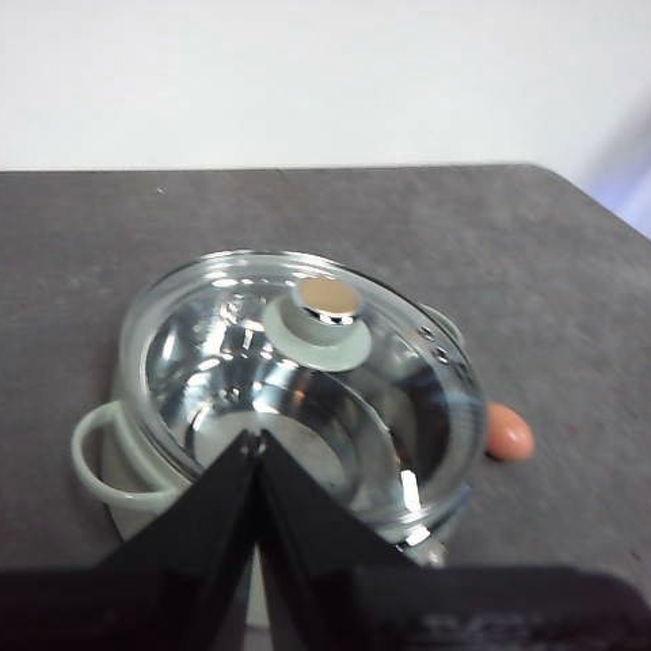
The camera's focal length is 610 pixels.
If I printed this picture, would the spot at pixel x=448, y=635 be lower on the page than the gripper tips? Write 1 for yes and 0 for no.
1.
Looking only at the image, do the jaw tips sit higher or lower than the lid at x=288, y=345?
Lower.
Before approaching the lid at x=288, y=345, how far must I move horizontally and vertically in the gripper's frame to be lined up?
Right by 0.020 m / down by 0.063 m.
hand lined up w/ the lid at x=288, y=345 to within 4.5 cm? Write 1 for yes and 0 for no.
0
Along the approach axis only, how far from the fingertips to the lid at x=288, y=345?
~0.214 m.
